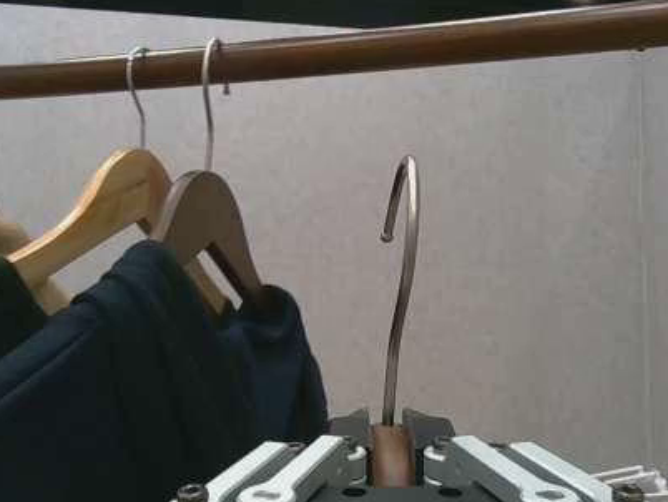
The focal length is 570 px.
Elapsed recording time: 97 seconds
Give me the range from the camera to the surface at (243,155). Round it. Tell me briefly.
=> The distance between the lens and the surface at (243,155) is 2.0 m.
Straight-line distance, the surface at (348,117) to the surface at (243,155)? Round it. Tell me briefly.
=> The 3D distance between the surface at (348,117) and the surface at (243,155) comes to 0.4 m.
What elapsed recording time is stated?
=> 97 seconds
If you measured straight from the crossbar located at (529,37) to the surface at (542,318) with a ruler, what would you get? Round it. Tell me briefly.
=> From the crossbar located at (529,37) to the surface at (542,318) it is 1.7 m.
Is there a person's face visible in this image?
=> No, there is not.
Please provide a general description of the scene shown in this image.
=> A brown rail runs across the upper part of the view in front of a plain grey wall, with hangers and dark clothing hanging from it on the left. In the foreground, a gripper with white and black parts holds a brown piece from which a curved metal hook rises. The hook is not hanging on the rail.
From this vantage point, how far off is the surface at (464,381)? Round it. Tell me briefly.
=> The depth of the surface at (464,381) is 1.8 m.
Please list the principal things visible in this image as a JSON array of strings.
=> ["brown rail", "light wooden hanger", "brown hanger", "dark clothing", "metal hooks", "gripper", "grey wall"]
